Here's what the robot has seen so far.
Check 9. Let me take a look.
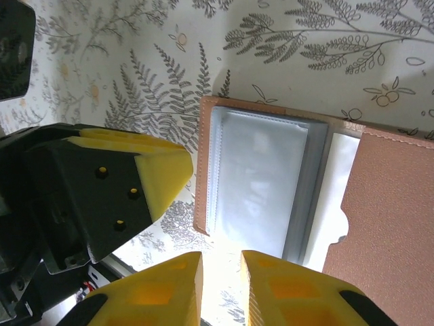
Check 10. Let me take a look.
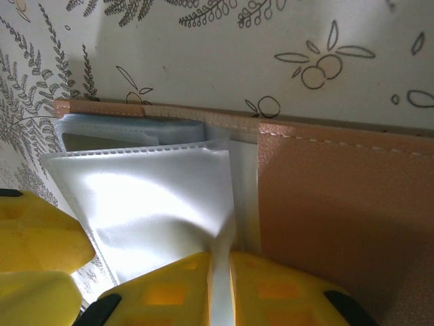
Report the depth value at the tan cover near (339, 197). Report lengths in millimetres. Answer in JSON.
{"result_mm": 61}

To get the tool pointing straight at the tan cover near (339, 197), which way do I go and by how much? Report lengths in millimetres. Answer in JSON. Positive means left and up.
{"left_mm": -26, "up_mm": 39}

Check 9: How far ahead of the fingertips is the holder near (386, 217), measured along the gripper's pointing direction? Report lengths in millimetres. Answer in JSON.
{"result_mm": 30}

